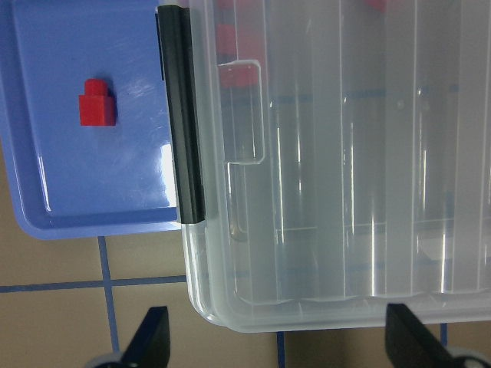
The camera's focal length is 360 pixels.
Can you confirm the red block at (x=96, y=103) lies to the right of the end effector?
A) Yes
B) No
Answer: B)
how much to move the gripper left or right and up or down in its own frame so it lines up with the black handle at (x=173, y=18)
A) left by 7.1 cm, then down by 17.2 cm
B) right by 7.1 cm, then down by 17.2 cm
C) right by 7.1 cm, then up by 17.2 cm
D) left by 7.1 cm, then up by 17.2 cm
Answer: D)
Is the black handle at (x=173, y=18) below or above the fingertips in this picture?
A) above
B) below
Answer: A)
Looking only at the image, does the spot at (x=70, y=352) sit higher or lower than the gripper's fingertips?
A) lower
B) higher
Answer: A)
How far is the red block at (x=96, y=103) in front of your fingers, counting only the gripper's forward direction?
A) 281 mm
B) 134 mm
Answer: A)
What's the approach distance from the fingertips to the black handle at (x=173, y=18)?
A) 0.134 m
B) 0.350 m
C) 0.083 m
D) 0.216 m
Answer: A)
